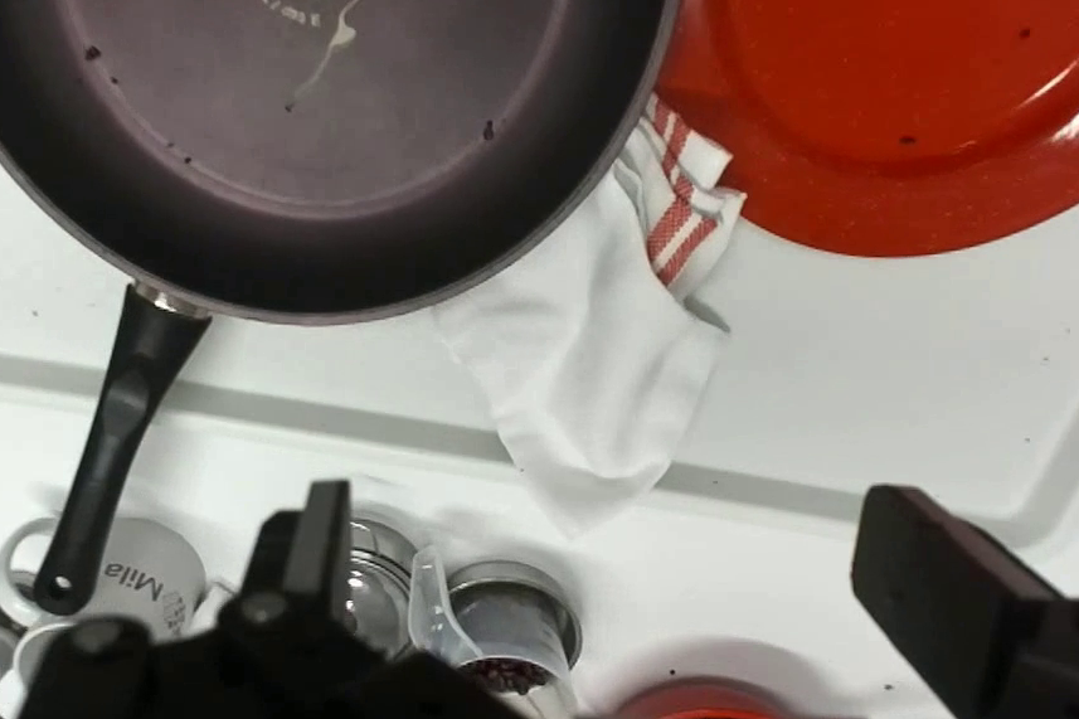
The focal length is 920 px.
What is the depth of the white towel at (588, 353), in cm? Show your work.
True size: about 17.0 cm
Edge pixels: (501, 438), (741, 208)
Apparent size = sqrt((741 - 501)^2 + (438 - 208)^2) = 332 px
Distance from the camera = focal length * true size / apparent size = 920 * 17.0 / 332 = 47.1 cm
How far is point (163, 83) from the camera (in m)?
0.446
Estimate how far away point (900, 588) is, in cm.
14.8
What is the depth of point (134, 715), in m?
0.094
